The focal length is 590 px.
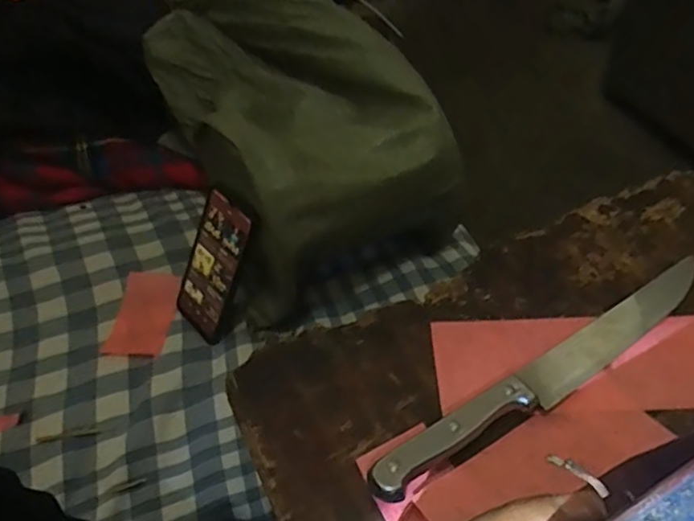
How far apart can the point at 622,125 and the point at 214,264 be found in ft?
3.946

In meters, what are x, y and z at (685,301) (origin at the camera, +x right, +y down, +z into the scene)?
(0.237, 0.029, 0.418)

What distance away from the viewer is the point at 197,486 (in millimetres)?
546

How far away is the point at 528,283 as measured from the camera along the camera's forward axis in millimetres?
433

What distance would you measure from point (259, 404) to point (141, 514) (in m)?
0.253

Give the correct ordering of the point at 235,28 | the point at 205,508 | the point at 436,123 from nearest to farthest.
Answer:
1. the point at 205,508
2. the point at 436,123
3. the point at 235,28

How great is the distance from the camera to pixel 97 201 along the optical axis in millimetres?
818

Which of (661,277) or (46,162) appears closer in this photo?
(661,277)

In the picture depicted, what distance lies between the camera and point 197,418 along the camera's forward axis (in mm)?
581

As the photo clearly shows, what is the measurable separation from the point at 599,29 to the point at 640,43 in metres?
0.546

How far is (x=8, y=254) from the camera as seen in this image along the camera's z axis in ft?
2.428

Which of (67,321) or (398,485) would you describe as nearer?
(398,485)

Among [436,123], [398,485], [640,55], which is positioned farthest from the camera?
[640,55]

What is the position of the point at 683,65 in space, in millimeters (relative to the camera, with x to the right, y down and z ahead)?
(742, -427, 1344)

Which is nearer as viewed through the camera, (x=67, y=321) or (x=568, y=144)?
(x=67, y=321)

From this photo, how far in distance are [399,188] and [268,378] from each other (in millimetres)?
281

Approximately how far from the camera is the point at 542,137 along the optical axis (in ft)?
4.851

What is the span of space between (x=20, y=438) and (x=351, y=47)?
54.9cm

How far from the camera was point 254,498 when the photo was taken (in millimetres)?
547

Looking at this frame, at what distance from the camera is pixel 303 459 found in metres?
0.346

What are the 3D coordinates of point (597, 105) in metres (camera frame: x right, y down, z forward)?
(0.604, -0.371, 1.464)

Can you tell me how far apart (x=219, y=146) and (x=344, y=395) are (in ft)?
1.036

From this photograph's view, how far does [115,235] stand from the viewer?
2.504 feet
